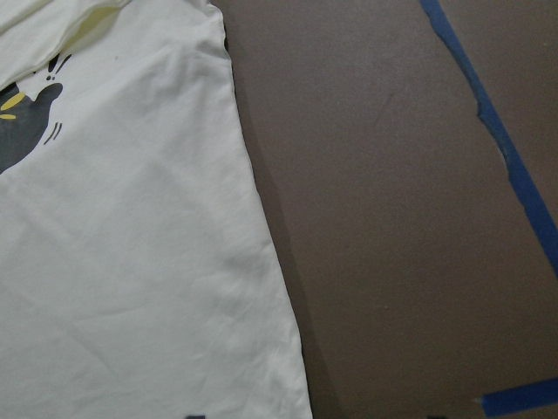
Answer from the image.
> Depth to point (180, 28), please.
A. 317 mm
B. 145 mm
C. 690 mm
D. 67 mm
A
> Depth to point (95, 271), please.
A. 144 mm
B. 276 mm
C. 532 mm
B
> Depth to point (290, 18), please.
A. 564 mm
B. 288 mm
B
